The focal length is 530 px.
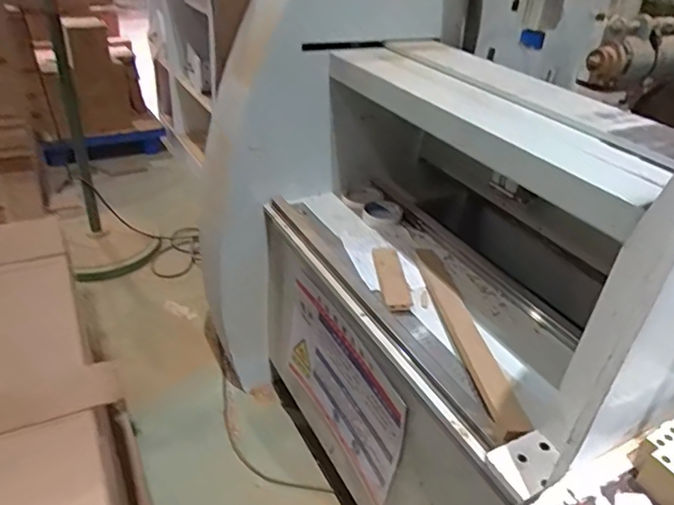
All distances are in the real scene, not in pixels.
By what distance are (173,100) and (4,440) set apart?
7.684 feet

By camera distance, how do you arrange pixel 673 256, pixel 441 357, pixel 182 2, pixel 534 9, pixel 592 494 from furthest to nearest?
pixel 182 2, pixel 534 9, pixel 441 357, pixel 592 494, pixel 673 256

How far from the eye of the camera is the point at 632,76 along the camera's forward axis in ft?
3.631

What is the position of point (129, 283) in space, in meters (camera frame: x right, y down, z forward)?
(-0.651, 0.097, 1.656)

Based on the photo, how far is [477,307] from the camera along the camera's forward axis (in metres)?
0.873

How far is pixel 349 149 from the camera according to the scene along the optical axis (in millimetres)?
1121

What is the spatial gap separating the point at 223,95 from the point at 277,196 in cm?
22.9

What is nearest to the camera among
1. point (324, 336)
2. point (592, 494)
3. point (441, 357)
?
point (592, 494)

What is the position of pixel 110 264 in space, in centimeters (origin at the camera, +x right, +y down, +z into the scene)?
(-74.1, 3.9, 173.0)

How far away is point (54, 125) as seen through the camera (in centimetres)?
191.1

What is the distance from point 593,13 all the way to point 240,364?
1.121 m

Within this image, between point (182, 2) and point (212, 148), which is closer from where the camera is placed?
point (212, 148)

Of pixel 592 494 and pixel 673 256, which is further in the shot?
pixel 592 494

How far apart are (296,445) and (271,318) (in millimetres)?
344

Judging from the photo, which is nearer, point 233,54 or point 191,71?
point 233,54

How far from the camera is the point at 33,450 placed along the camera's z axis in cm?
39.1

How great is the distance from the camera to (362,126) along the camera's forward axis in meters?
1.102

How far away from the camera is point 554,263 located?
3.426 feet

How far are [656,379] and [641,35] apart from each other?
33.94 inches

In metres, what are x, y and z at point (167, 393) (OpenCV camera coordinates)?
(-0.460, 0.383, 1.437)

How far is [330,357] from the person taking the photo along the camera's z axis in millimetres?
1018

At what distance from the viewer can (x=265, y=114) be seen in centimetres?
100.9

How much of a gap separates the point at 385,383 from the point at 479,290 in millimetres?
237
